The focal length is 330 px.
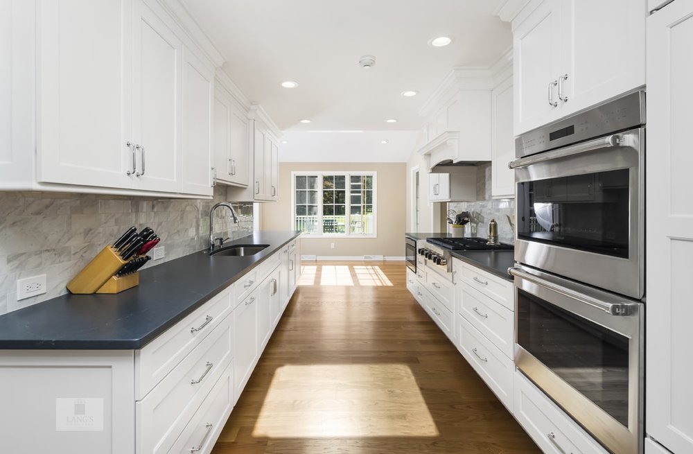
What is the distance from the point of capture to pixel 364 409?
80.4 inches

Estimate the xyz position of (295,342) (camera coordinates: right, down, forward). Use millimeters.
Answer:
(-472, 1066, 3074)

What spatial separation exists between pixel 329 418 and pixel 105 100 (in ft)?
6.34

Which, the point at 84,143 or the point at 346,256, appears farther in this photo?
the point at 346,256

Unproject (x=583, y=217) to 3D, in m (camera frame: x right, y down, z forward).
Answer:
(0.92, -0.04, 1.29)

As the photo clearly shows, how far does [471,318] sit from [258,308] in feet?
5.01

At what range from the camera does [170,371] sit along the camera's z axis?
115 cm

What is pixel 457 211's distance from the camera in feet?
13.9

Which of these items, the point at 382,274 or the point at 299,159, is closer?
the point at 382,274

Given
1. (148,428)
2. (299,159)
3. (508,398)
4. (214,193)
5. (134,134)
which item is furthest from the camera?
(299,159)

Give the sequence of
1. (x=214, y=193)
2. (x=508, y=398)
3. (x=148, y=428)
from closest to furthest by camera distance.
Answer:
(x=148, y=428) < (x=508, y=398) < (x=214, y=193)

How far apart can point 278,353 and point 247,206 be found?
2.26 metres

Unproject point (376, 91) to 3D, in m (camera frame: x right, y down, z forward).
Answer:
(0.29, -1.32, 3.24)

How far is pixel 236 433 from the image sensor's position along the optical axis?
71.6 inches

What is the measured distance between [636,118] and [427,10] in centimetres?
136

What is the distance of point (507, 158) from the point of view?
8.64 ft

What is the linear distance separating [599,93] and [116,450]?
1979mm

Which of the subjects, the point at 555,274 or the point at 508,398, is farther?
the point at 508,398

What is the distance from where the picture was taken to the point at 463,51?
8.05 ft

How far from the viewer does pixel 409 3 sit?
6.13 ft

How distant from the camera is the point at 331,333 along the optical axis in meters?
3.28

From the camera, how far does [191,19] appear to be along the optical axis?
1.94 m

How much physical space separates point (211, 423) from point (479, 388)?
67.9 inches
